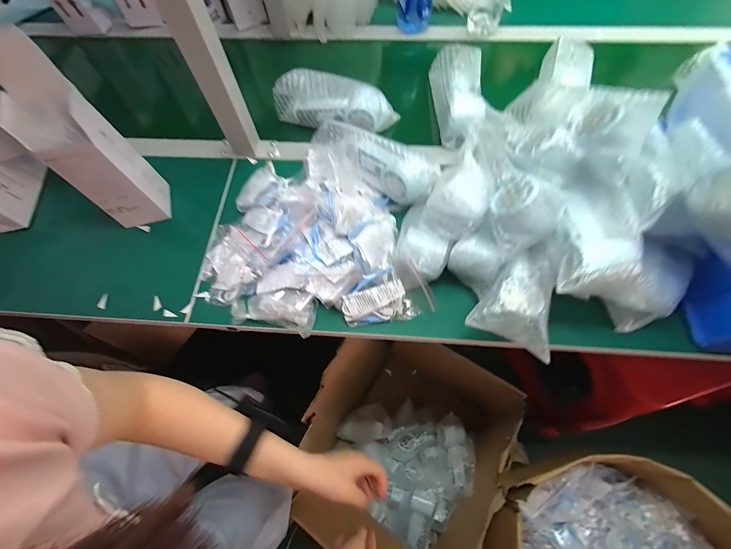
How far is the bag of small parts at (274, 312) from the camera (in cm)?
44.7
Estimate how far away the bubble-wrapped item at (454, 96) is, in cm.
57.6
